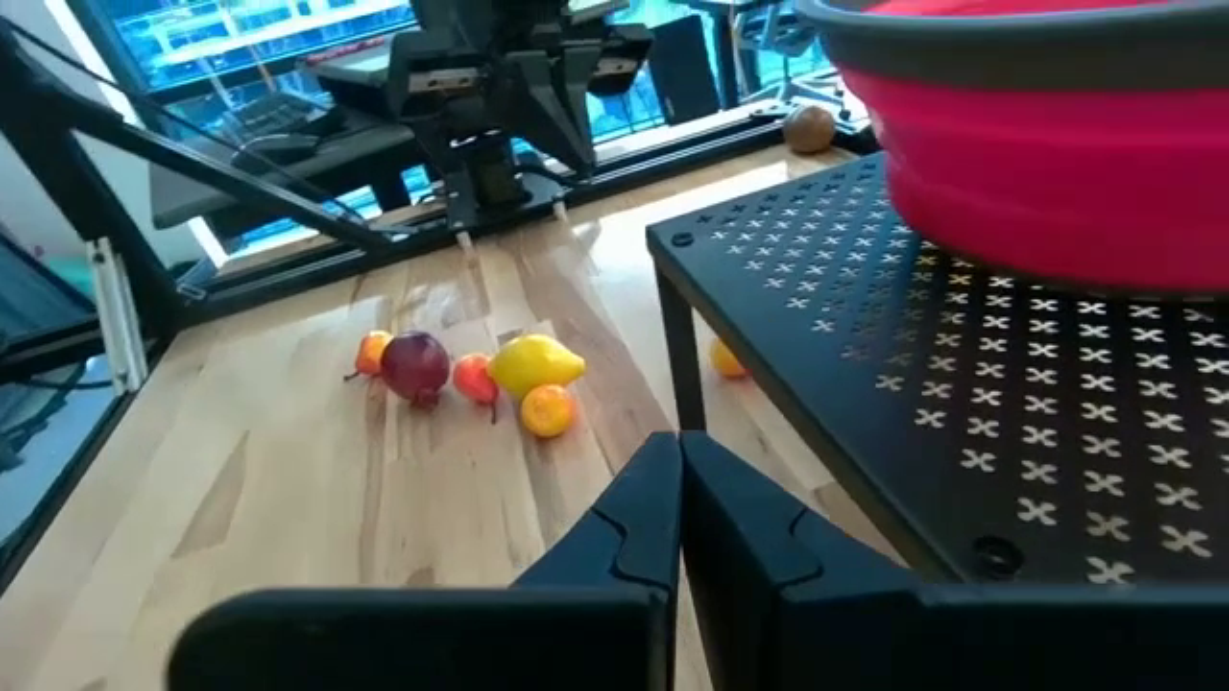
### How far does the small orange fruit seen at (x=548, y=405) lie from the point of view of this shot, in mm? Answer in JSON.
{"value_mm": 376}

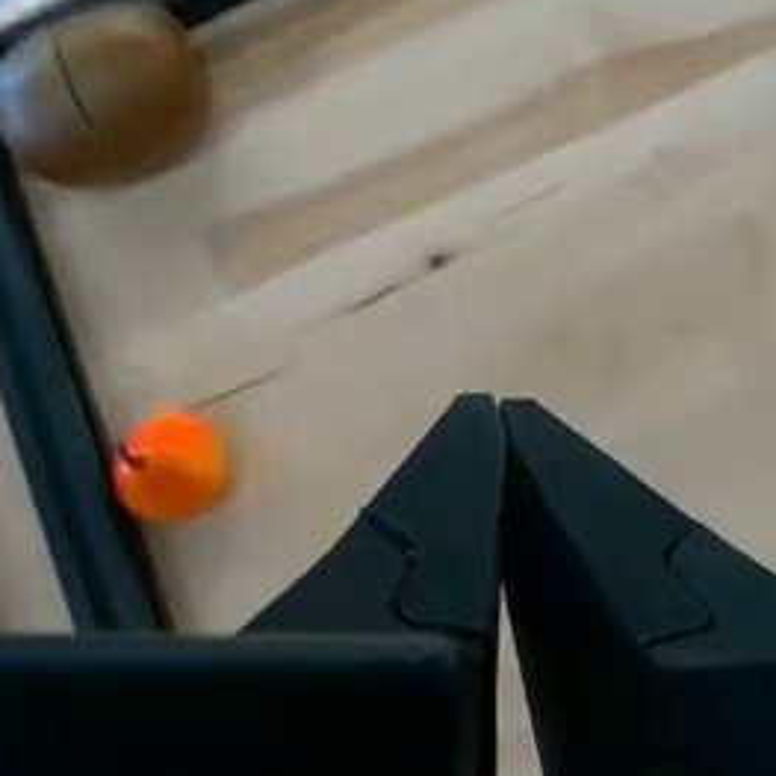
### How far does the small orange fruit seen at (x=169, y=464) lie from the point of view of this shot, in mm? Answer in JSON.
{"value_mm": 266}

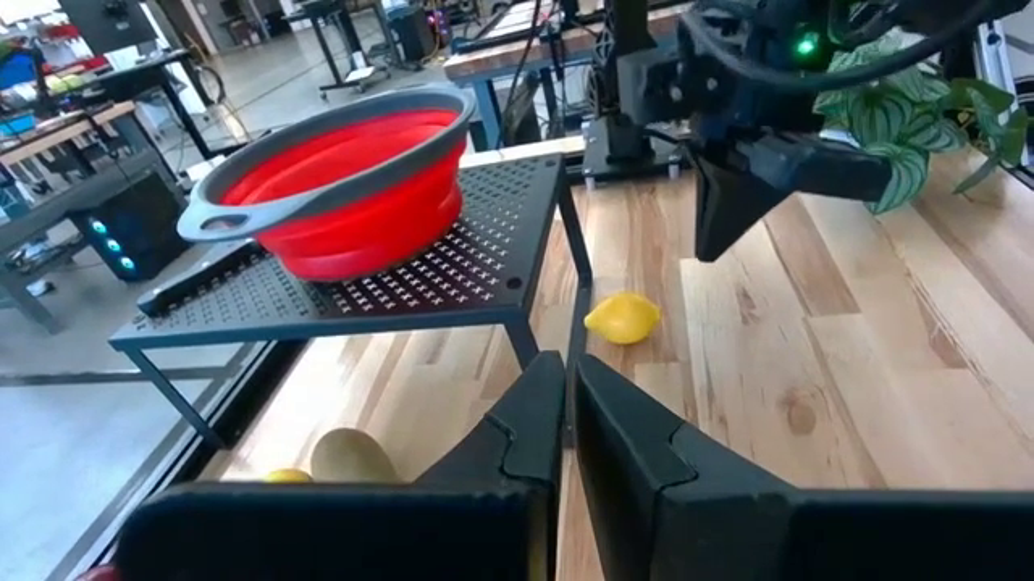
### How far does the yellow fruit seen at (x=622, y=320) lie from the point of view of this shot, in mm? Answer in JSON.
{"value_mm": 471}

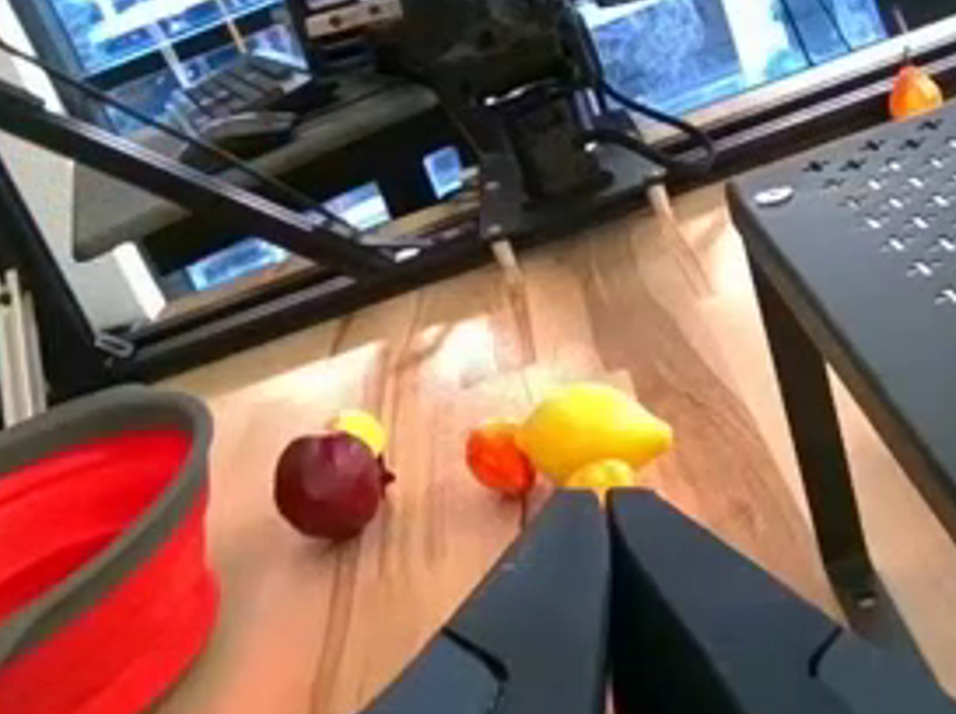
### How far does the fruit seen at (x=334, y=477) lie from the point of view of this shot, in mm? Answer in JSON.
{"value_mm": 484}

